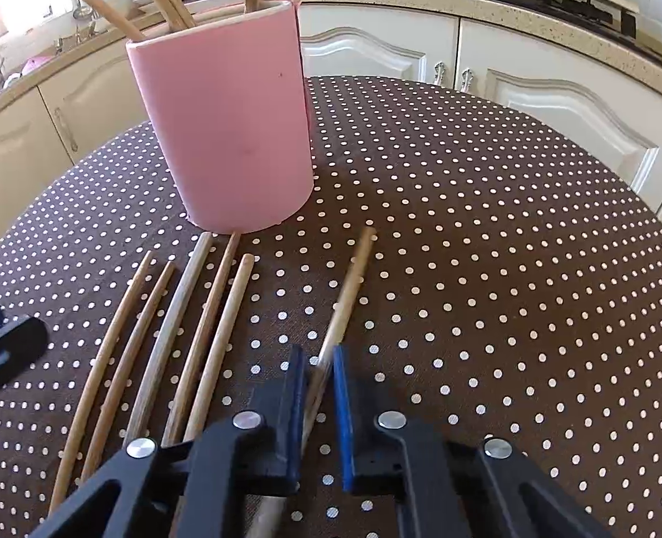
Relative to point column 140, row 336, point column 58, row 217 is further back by 71 mm.
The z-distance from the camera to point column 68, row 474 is 96 mm.
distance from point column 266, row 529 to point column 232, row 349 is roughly 76 mm
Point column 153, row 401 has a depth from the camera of 121 mm.
